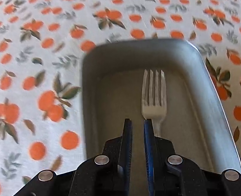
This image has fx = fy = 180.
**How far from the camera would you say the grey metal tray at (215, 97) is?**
15.1 cm

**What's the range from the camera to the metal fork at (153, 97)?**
19.9 cm

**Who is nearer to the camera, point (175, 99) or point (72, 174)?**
Point (72, 174)

